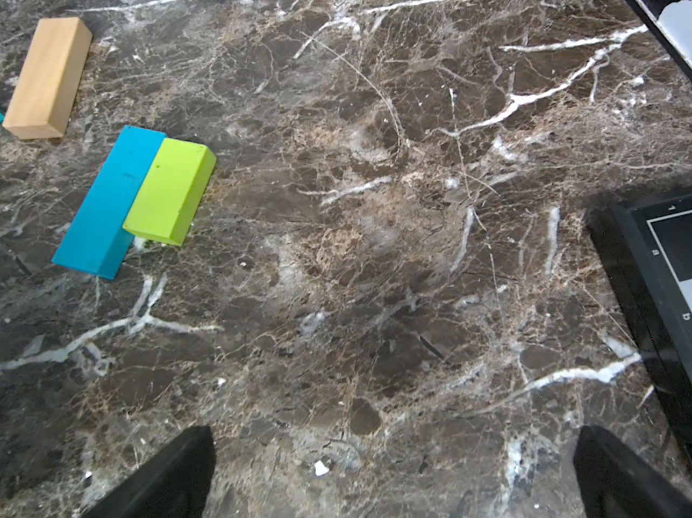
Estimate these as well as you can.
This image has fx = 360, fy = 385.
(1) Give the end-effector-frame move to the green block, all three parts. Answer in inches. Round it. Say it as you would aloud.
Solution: left: five inches, up: zero inches, forward: six inches
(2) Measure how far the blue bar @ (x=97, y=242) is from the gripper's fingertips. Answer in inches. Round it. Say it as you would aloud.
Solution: eight inches
